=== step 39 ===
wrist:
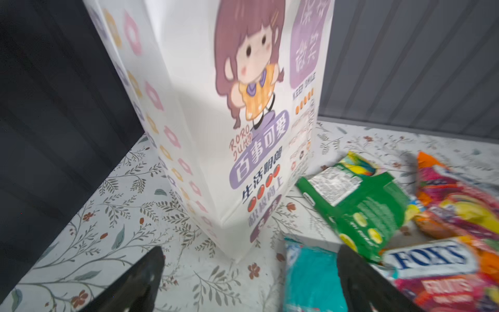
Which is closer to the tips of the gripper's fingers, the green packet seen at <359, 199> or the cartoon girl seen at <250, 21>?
cartoon girl
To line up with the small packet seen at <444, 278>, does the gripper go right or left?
right
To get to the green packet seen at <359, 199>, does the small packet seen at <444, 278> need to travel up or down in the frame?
up
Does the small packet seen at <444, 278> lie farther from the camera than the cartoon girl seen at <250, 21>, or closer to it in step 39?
farther
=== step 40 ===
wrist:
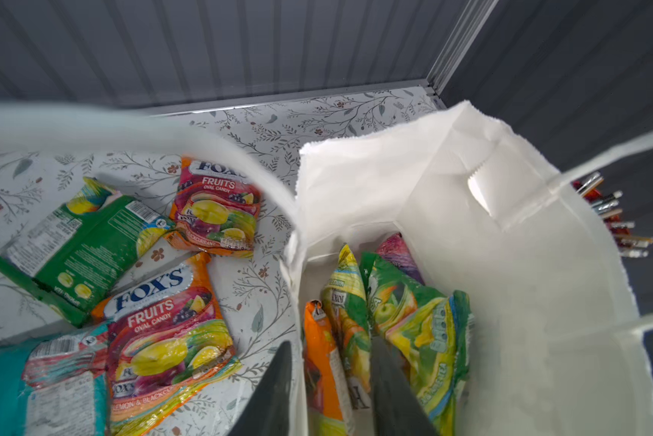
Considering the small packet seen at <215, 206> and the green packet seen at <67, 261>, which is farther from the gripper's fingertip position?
green packet
